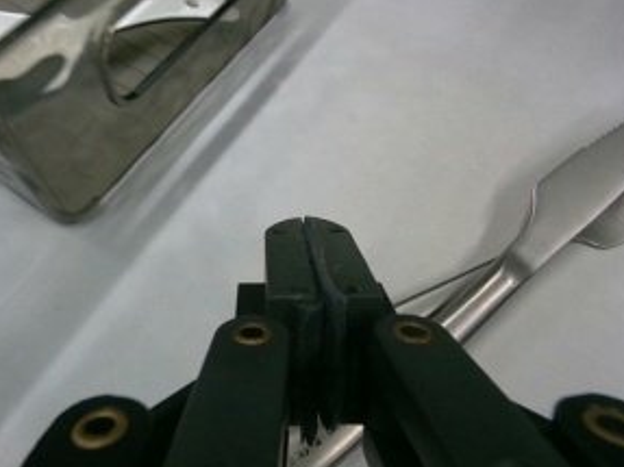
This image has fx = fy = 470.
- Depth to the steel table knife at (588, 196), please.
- Roughly 16.9 cm
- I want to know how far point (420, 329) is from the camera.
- Roughly 7.0 cm
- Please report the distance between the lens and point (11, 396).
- Roughly 13.3 cm
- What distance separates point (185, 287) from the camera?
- Roughly 15.5 cm
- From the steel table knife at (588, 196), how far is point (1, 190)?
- Roughly 20.8 cm
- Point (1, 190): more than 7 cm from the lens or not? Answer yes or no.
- Yes
